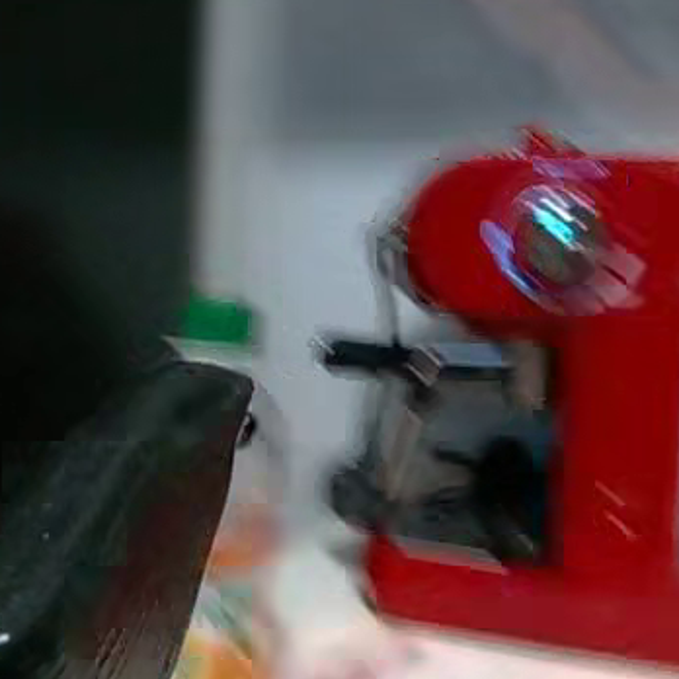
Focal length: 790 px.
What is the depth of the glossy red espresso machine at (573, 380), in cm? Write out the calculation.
Physical size ≈ 26.8 cm
Edge pixels: (530, 641), (611, 156)
Apparent size = √((611 − 530)² + (641 − 156)²) = 492 px
Distance from the camera = focal length × physical size / apparent size = 790 × 26.8 / 492 = 43.0 cm
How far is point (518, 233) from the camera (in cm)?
42.4
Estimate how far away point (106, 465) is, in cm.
6.8
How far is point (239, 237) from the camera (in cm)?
74.3
